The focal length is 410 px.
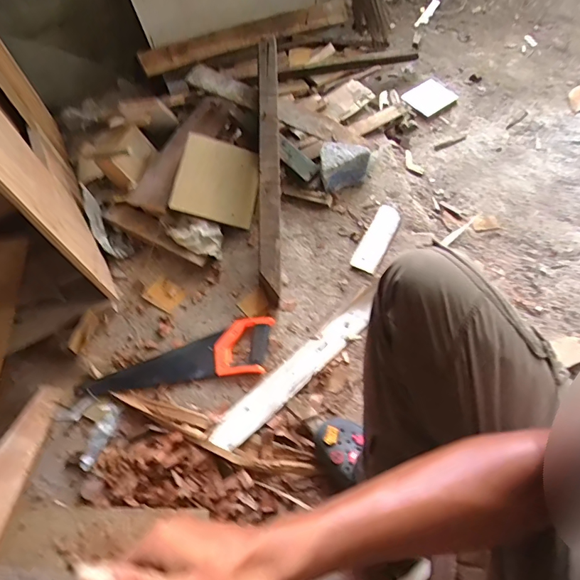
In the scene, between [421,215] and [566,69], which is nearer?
[421,215]

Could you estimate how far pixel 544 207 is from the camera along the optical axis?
1.10 meters

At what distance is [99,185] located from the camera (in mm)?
1101

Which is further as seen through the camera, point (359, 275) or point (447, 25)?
point (447, 25)

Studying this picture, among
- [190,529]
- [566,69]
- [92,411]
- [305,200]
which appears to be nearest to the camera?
[190,529]

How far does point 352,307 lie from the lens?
3.047 feet

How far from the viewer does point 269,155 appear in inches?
38.90

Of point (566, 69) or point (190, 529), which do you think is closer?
point (190, 529)

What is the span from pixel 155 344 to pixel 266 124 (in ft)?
1.95

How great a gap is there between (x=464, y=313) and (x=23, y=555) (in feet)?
2.70

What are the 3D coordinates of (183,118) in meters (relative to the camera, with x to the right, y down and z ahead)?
(-0.314, -0.508, 1.214)

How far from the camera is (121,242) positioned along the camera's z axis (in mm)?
1052

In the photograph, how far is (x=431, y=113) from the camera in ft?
4.25

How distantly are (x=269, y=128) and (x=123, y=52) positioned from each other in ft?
1.86

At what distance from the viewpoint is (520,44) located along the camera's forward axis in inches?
55.92

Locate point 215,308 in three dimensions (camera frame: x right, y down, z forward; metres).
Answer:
(-0.174, 0.044, 0.961)

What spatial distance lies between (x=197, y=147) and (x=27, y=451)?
2.650ft

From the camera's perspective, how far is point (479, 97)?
129.1 cm

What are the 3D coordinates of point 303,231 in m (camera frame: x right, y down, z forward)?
(0.033, -0.149, 1.044)

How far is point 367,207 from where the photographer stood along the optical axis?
1.07 m

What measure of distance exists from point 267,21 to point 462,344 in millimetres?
1146

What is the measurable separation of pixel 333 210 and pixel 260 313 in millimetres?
335

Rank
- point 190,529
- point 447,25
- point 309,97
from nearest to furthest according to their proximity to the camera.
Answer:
point 190,529 < point 309,97 < point 447,25
